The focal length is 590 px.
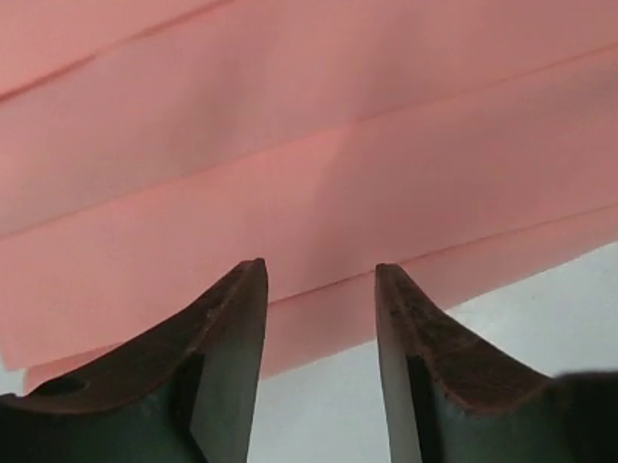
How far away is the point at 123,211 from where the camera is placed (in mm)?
220

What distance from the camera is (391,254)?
0.657 ft

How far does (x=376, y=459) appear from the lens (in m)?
0.237

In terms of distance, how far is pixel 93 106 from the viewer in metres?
0.202

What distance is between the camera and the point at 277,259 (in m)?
0.208

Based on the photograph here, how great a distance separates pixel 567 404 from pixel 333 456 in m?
0.222

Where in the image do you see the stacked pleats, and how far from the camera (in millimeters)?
(338, 79), 183 millimeters

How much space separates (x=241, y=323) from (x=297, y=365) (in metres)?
0.111

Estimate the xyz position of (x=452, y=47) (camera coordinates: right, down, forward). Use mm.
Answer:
(43, -55, 172)

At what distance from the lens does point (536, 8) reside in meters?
0.163

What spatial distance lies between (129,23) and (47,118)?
45 mm

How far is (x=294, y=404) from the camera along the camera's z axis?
0.235 m

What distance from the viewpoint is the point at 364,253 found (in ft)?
0.660

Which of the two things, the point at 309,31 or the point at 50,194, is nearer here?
the point at 309,31

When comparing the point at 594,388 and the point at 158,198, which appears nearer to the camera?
the point at 594,388

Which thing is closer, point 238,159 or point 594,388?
point 594,388

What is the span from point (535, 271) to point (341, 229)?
6.7 centimetres

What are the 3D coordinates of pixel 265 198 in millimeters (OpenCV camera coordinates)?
(-15, -11, 204)
